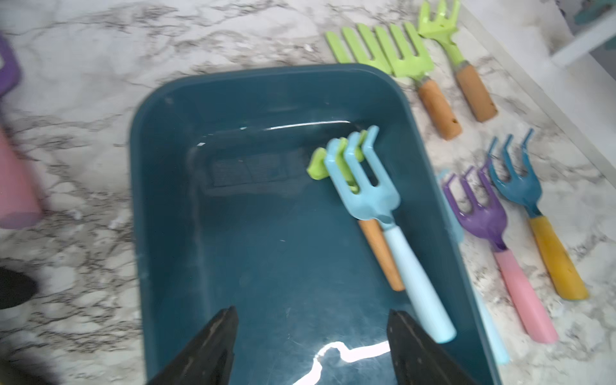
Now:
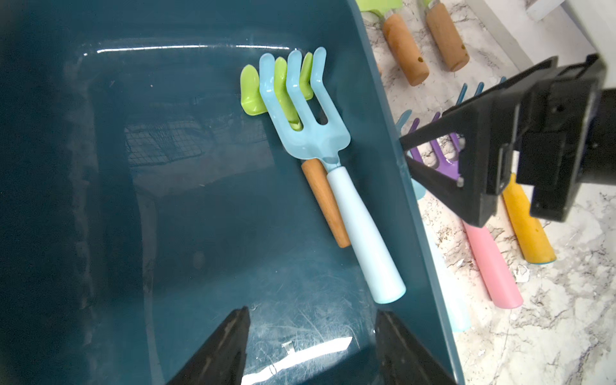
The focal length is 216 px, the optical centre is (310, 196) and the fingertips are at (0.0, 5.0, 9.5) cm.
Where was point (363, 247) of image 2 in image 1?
[418, 296]
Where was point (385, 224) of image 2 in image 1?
[433, 271]
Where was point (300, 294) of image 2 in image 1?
[361, 329]
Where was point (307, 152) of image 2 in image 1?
[365, 213]
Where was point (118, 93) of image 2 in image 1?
[220, 168]
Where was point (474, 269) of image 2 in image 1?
[510, 305]
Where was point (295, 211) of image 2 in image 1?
[355, 260]
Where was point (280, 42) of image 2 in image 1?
[338, 117]
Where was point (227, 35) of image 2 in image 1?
[298, 116]
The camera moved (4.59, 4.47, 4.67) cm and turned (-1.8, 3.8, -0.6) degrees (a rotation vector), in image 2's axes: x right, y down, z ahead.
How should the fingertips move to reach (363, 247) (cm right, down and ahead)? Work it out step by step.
Same point in image 1: (418, 296)
Lens distortion: small, but non-square pixels can throw off triangulation
Depth: about 16.4 cm
Right of the camera: about 4.0 cm
Down from the camera: about 3.7 cm
From the fingertips = (right, down, depth) - fingertips = (4.0, 3.7, 16.4) - (0.0, 5.0, 9.5) = (4.0, -1.3, 6.9) cm
Between the fingers? no
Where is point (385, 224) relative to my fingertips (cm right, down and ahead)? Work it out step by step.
Same point in image 1: (433, 271)
Lens distortion: small, but non-square pixels can throw off triangulation
Depth: about 17.3 cm
Right of the camera = (x - centre x) * depth / focal length = (385 - 310) * 17.3 / 216 = 6.0 cm
Down from the camera = (y - centre y) * depth / focal length = (224 - 196) * 17.3 / 216 = 2.2 cm
From the fingertips = (right, down, depth) - fingertips = (6.0, 2.2, 17.3) - (0.0, 5.0, 9.5) = (6.0, -2.8, 7.8) cm
Between the fingers? no
